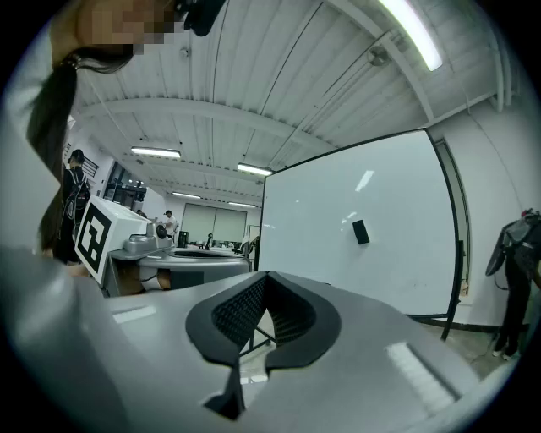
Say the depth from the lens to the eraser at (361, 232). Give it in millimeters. 504 mm.
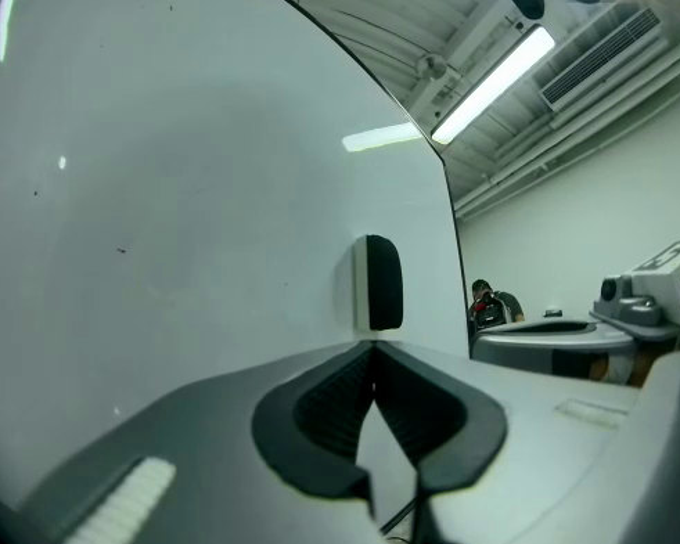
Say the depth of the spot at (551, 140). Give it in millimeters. 965 mm.
